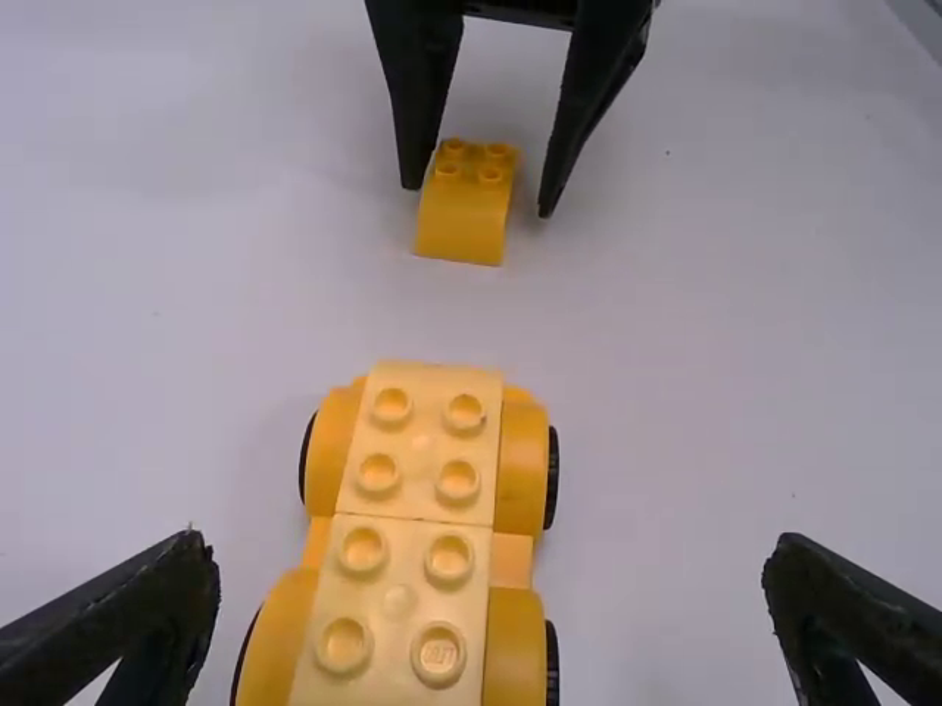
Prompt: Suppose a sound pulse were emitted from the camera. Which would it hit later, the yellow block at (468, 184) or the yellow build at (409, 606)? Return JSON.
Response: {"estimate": "the yellow block"}

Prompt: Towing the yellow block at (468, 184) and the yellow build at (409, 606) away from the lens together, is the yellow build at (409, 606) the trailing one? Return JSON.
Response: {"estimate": "yes"}

